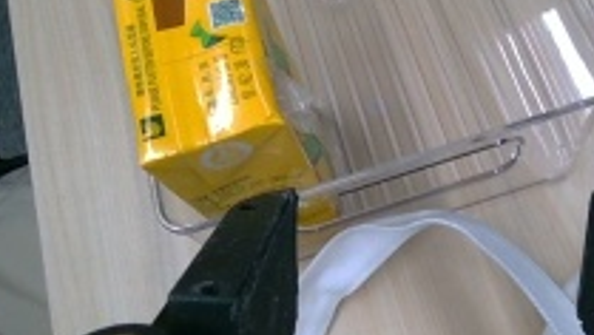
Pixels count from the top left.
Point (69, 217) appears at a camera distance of 29.7 cm.
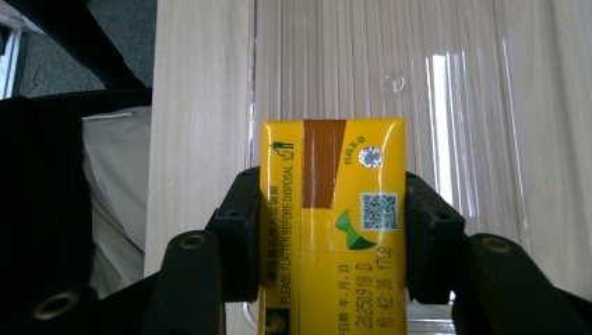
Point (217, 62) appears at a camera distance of 21.3 cm.
